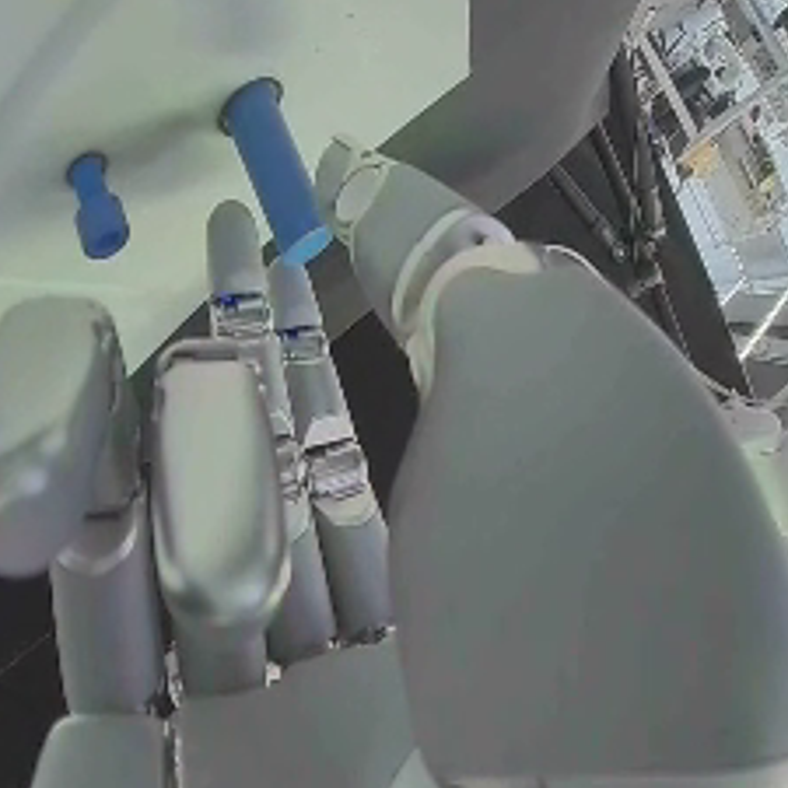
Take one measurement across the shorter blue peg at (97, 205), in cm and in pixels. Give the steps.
Actual span ≈ 2.5 cm
Endpoints: (84, 152), (110, 257)
Span in the image = √((110 - 84)² + (257 - 152)²) = 108 px
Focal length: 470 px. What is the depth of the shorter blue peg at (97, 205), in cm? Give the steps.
Distance from the camera = focal length × actual span / span in the image = 470 × 2.5 / 108 = 10.9 cm
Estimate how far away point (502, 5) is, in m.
0.19
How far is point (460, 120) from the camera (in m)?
0.28
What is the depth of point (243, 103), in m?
0.12
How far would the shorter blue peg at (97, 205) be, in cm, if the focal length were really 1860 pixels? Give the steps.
Distance from the camera = focal length × actual span / span in the image = 1860 × 2.5 / 108 = 43.1 cm
